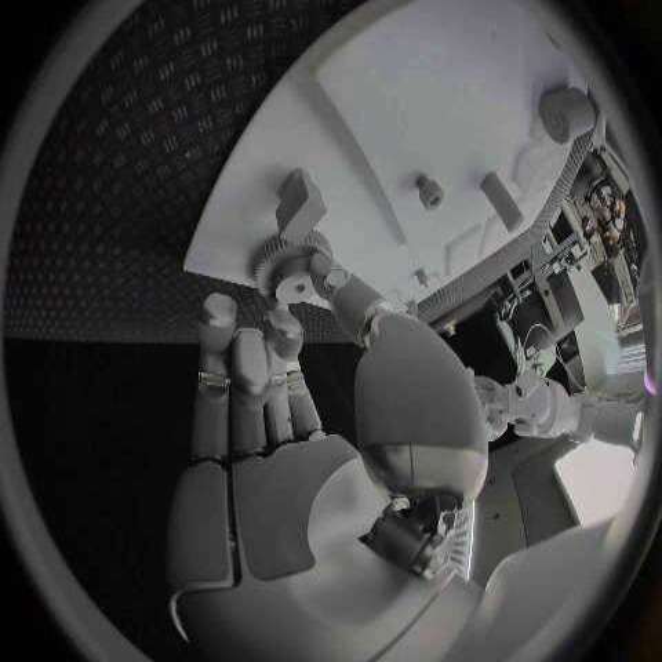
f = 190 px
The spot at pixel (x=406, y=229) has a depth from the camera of 5.0 inches.
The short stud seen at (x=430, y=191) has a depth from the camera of 3.1 inches.
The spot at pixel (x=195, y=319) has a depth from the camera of 6.0 inches.
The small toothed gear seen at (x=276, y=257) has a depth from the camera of 4.4 inches.
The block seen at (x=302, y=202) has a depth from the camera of 2.7 inches.
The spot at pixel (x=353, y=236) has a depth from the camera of 5.3 inches.
